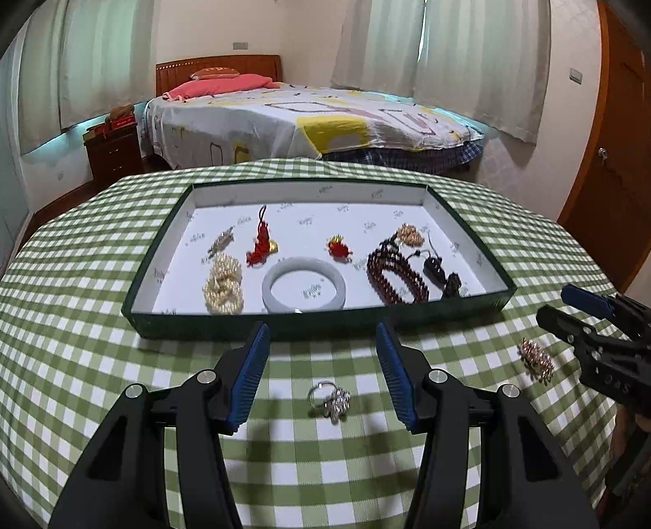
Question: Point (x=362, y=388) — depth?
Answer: 15.4 cm

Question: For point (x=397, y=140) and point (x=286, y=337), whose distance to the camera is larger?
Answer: point (x=397, y=140)

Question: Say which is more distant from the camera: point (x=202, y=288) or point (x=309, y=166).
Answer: point (x=309, y=166)

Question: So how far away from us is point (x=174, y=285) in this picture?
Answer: 20.3 cm

